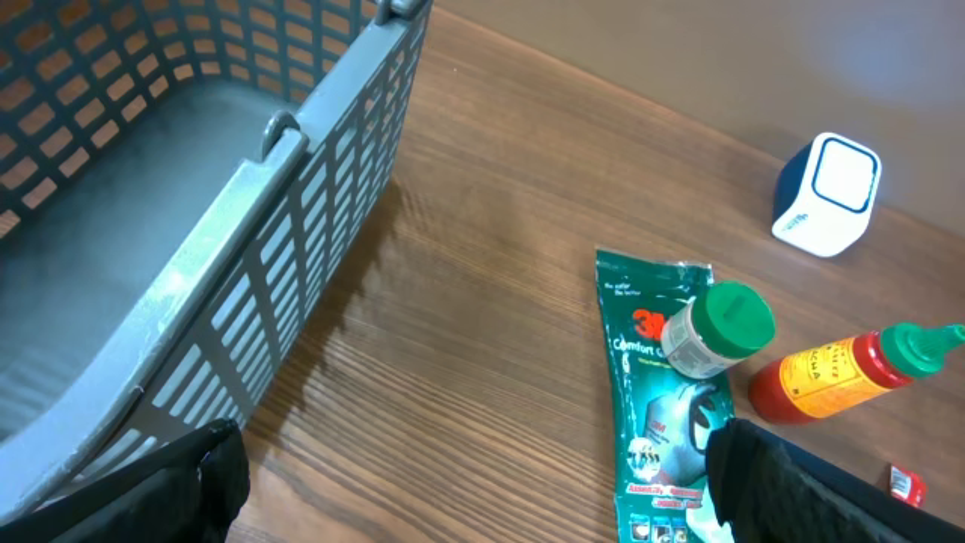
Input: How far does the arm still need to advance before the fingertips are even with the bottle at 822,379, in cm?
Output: 26.1 centimeters
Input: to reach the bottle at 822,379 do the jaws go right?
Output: Yes
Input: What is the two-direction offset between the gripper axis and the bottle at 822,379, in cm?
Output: 28.7 centimeters to the right / 19.1 centimeters down
